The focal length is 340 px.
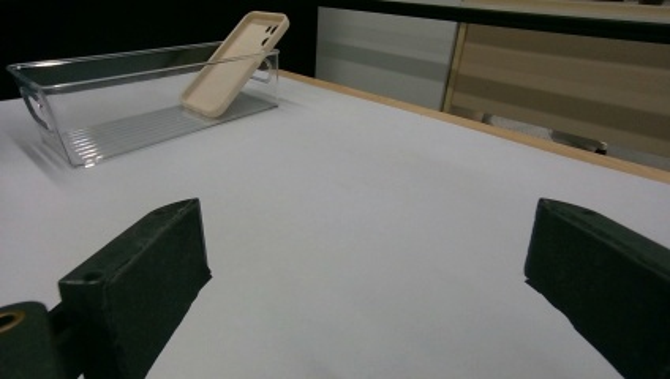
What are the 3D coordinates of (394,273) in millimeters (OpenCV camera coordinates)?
(37, 53, 213)

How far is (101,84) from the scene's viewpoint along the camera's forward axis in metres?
0.298

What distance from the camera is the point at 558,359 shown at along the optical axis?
0.548 feet

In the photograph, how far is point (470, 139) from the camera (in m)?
0.399

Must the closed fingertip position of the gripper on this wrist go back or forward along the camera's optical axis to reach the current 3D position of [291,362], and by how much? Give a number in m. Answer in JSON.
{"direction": "forward", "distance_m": 0.050}

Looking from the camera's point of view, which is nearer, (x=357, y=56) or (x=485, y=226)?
(x=485, y=226)

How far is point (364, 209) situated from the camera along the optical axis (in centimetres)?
27.2

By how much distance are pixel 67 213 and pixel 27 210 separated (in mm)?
31

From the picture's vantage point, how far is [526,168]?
342mm

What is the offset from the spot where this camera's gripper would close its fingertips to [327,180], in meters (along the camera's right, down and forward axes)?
(-0.014, -0.014, 0.196)

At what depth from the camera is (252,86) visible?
1.447 feet

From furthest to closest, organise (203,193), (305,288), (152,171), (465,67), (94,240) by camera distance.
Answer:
(465,67) → (152,171) → (203,193) → (94,240) → (305,288)

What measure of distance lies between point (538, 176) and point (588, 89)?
3.722 feet

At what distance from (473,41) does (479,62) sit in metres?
0.083

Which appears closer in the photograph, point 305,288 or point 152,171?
point 305,288

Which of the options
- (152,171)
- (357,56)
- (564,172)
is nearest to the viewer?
(152,171)

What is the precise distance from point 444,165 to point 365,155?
0.079 m

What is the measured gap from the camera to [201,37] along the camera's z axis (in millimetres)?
1118

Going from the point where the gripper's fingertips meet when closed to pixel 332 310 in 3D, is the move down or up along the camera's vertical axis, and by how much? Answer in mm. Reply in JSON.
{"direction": "down", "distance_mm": 60}

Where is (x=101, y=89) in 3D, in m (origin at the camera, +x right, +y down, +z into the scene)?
(-0.207, -0.089, 0.304)

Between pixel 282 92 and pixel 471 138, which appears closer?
pixel 471 138

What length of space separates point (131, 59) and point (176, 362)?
357mm

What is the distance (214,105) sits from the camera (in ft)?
1.284

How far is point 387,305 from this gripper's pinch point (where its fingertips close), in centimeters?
10.2

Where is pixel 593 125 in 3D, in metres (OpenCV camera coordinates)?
(0.923, -0.228, 1.213)

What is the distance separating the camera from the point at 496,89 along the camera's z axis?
136.6 centimetres

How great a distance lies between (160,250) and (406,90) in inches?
64.00
